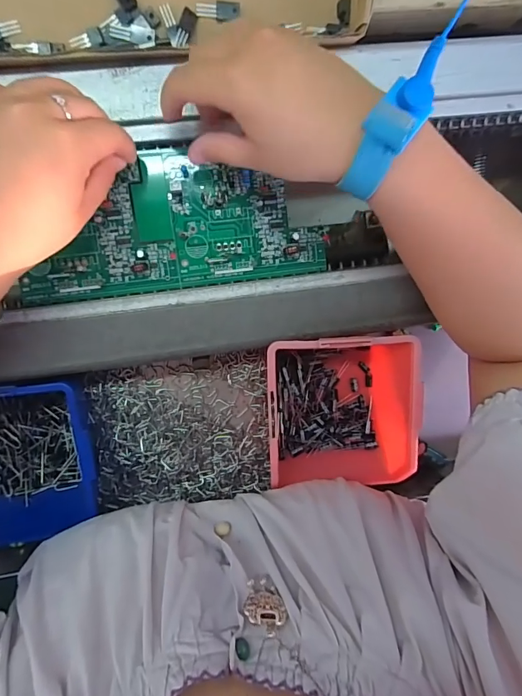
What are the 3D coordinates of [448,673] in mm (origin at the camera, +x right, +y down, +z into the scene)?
(83, 144, 178)

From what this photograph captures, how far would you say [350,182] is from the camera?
0.707ft

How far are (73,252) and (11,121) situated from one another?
0.100m

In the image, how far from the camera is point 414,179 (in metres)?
0.240

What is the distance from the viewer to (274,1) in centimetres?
27.5

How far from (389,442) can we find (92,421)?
0.260m

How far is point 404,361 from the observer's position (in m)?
0.320

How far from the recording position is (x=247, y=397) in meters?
0.367

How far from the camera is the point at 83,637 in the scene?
20.2 cm

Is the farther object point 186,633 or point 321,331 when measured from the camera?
point 321,331

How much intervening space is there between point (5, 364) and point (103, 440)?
0.110 meters

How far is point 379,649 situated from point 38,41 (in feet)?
1.315

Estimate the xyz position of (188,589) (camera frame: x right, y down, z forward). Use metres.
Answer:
(-0.040, 0.133, 0.221)

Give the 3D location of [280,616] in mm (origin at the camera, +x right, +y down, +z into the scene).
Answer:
(10, 141, 211)

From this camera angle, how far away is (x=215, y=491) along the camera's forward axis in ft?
1.222

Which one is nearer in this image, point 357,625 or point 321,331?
point 357,625

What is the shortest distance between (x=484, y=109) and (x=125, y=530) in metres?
0.390

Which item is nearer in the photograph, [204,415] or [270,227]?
[270,227]

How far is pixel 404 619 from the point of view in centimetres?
19.9

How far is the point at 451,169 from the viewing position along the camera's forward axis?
0.234m

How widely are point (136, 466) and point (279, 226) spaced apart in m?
0.235

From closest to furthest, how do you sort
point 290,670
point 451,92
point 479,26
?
point 290,670, point 451,92, point 479,26

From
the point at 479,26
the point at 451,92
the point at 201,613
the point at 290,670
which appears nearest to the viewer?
the point at 290,670
